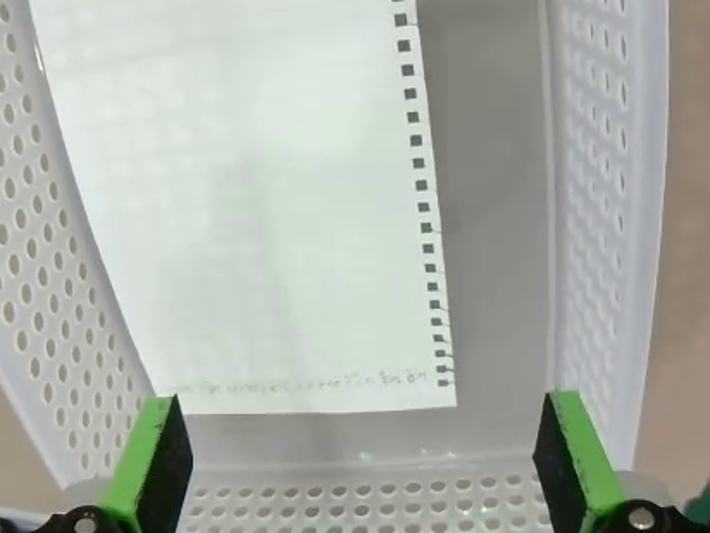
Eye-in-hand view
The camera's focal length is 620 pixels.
### Give me the difference in range between the paper at pixel x=236, y=147 and the point at x=564, y=435, the first being farther. Reply in plain English.
The paper at pixel x=236, y=147 is farther by 101 millimetres.

### Is the basket at pixel x=604, y=61 more distant from the camera than 300 millimetres? Yes or no?
No

### From where the camera sits, does the point at x=57, y=66 lie nearer than the point at x=392, y=499? Yes or no?
Yes

